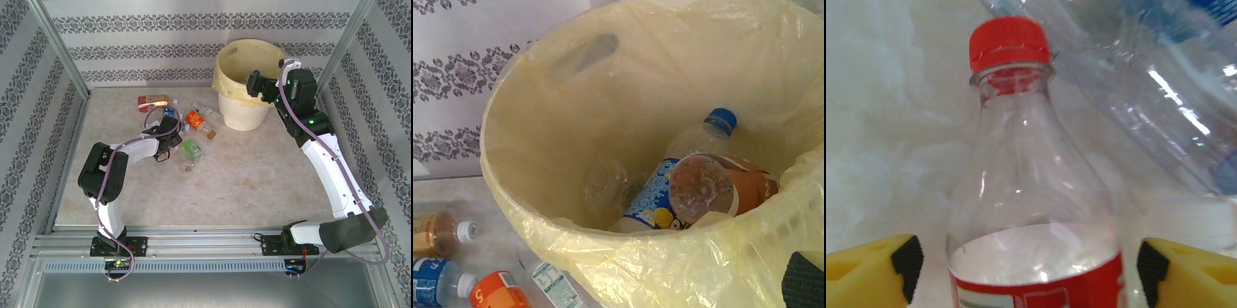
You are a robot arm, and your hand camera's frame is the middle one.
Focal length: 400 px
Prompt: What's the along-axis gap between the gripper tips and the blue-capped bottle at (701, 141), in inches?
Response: 12.2 in.

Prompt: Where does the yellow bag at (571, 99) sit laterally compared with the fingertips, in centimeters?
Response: Left by 1.9 cm.

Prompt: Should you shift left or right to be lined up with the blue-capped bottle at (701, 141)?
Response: Right.

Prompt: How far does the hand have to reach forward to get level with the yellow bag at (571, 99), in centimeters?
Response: 30.1 cm.

